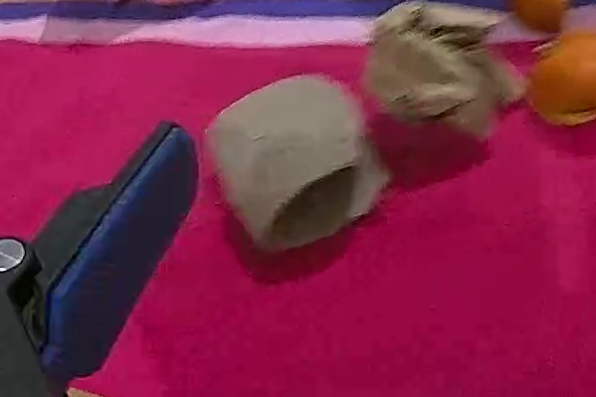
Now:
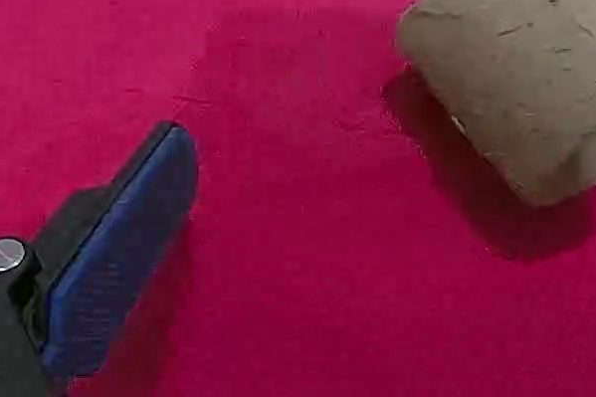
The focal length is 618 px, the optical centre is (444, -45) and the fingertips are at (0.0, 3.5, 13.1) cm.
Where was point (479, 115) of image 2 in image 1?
[236, 193]
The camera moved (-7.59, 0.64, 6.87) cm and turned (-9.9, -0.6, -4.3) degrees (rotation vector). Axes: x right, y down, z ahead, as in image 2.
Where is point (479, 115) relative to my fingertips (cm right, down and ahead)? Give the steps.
Match in image 1: (236, 193)
Lens distortion: too large to triangulate
Depth ≈ 12.2 cm
Right of the camera = (x − centre x) × depth / focal length = (479 − 444) × 12.2 / 618 = 0.7 cm
Down from the camera = (y − centre y) × depth / focal length = (115 − (-45)) × 12.2 / 618 = 3.2 cm
Offset = (right, down, depth) − fingertips = (0.7, 3.2, 12.2) − (0.0, 3.5, 13.1) = (0.7, -0.3, -0.9) cm
Between the fingers? yes
